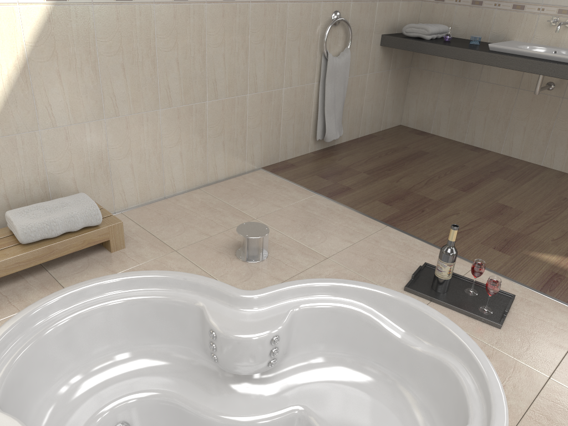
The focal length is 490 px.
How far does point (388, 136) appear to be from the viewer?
402cm

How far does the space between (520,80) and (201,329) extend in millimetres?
2912

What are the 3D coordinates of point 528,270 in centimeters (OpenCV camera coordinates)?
(114, 27, 230)

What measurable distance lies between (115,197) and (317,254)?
3.56 ft

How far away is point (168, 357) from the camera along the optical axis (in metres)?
2.15

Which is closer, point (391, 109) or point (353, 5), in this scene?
point (353, 5)

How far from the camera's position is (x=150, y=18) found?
2.32 m

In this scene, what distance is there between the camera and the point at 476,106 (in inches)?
151

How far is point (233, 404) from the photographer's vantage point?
2000mm

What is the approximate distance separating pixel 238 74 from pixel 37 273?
1.51m

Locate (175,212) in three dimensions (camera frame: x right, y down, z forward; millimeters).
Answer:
(-578, -1, 2611)

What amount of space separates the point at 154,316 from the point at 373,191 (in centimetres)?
155

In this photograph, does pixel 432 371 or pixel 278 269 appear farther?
pixel 278 269

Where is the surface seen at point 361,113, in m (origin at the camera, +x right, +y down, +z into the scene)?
(0.61, -0.78, 3.85)

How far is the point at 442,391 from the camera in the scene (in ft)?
6.10

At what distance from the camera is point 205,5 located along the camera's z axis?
251 centimetres

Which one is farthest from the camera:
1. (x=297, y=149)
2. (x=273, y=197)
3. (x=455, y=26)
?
(x=455, y=26)

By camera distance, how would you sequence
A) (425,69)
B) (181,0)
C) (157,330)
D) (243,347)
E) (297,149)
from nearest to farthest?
(243,347)
(157,330)
(181,0)
(297,149)
(425,69)

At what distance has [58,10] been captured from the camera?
2.02 meters

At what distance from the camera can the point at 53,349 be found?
1.88m

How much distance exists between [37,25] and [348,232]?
1.67 m

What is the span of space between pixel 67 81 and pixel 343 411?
1.83m

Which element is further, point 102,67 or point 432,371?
point 102,67
